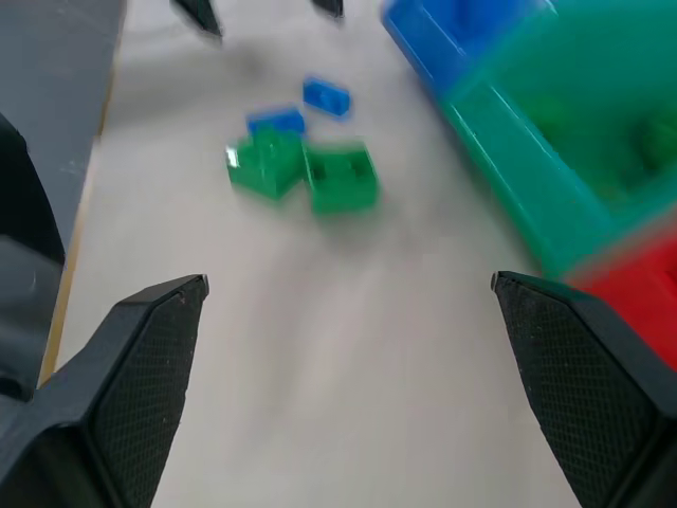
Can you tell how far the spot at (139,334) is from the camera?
around 6.8 cm
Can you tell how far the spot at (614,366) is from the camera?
around 6.3 cm
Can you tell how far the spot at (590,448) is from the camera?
around 6.7 cm
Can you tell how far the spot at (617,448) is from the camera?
around 6.1 cm
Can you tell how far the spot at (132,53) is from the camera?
around 30.5 cm
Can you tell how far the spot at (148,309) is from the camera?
around 7.4 cm
